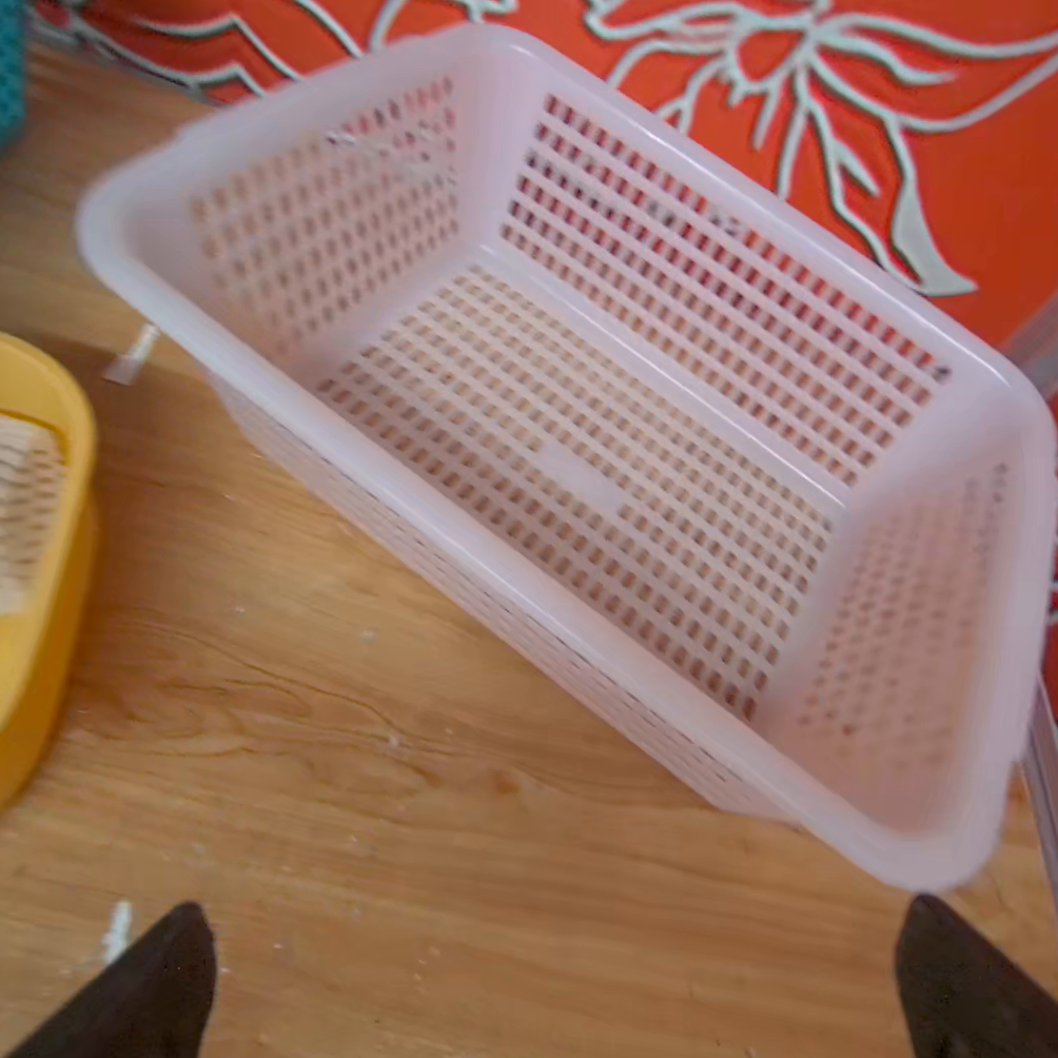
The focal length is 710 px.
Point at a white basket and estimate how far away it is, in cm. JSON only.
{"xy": [683, 447], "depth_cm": 40.1}
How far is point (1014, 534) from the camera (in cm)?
28.0
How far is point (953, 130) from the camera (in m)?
0.424
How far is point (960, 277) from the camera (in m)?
0.495
